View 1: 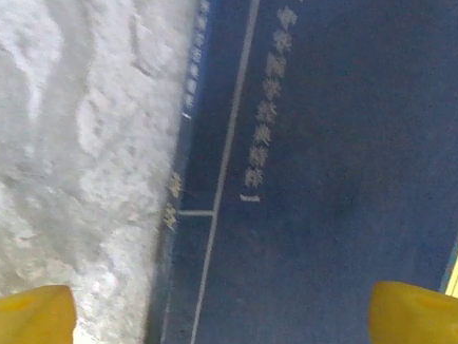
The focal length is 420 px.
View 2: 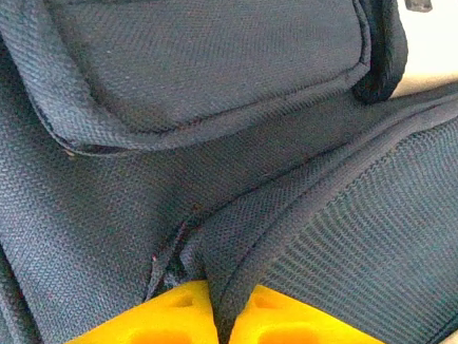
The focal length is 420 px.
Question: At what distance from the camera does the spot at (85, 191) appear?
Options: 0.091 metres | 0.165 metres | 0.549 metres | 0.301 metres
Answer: 0.091 metres

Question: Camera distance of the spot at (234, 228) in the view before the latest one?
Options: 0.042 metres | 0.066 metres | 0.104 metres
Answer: 0.104 metres

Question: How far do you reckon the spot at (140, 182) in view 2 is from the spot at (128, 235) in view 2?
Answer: 0.013 metres

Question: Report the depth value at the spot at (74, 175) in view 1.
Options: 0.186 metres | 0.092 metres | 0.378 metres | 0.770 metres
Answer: 0.092 metres

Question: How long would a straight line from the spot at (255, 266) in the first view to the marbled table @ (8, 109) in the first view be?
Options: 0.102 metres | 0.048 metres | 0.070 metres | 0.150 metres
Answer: 0.070 metres

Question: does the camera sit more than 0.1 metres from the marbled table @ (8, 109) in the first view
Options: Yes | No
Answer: No

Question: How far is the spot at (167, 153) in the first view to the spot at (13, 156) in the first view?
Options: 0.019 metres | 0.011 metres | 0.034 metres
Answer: 0.034 metres

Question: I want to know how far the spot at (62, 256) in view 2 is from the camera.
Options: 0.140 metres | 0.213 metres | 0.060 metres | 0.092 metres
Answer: 0.092 metres

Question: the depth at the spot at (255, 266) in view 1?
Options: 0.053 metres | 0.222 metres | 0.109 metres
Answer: 0.109 metres

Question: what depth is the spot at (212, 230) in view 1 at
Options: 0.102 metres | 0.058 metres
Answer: 0.102 metres

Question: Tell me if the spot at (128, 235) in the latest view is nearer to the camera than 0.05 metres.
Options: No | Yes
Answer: No

